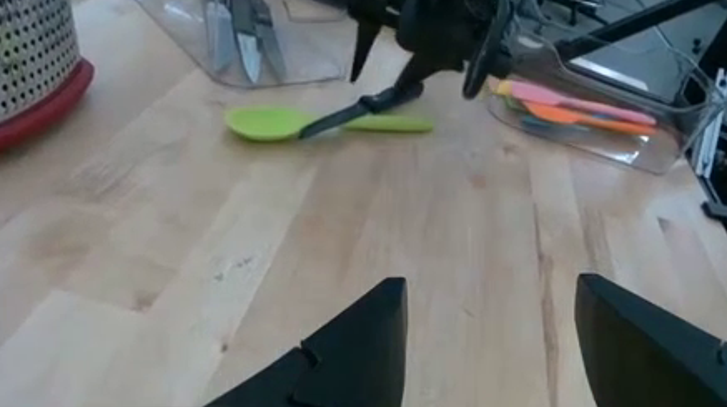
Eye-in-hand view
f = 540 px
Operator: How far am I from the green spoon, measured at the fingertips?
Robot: Around 14.4 inches.
